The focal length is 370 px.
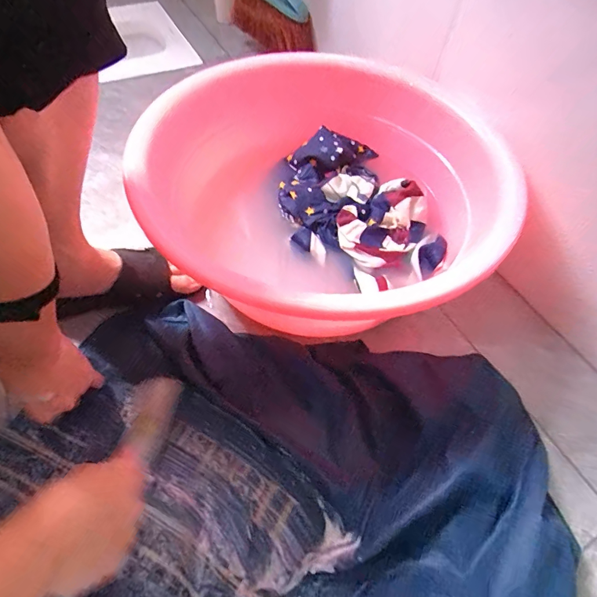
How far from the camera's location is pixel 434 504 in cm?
39.7

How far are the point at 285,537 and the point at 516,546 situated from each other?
233mm

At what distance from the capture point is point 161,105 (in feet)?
1.399

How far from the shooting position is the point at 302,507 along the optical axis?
417 mm

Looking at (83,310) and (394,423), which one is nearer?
(394,423)

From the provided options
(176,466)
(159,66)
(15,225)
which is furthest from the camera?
(159,66)

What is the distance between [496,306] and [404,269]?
187 mm

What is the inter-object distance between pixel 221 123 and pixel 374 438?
1.794 ft

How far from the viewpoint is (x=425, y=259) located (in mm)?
532

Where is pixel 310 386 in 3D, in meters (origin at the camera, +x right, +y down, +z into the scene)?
(0.016, 0.115, 0.482)

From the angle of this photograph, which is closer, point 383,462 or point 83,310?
point 383,462

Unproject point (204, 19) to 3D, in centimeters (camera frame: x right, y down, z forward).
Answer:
(-27.5, -81.9, 108.0)

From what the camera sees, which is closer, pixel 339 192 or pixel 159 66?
pixel 339 192

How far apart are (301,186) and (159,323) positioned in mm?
299

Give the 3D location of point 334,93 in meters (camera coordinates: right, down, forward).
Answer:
(0.058, -0.335, 0.599)

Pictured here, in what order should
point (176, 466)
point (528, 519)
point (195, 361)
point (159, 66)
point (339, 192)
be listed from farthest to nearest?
1. point (159, 66)
2. point (339, 192)
3. point (195, 361)
4. point (176, 466)
5. point (528, 519)

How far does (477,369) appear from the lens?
46.6 cm

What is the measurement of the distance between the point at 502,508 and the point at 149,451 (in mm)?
395

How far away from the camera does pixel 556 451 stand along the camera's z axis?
0.464 meters

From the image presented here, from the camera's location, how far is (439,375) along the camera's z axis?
46.8 centimetres

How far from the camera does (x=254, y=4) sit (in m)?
0.882

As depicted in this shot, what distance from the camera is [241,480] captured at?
431 millimetres

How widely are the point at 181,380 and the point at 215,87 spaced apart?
464mm
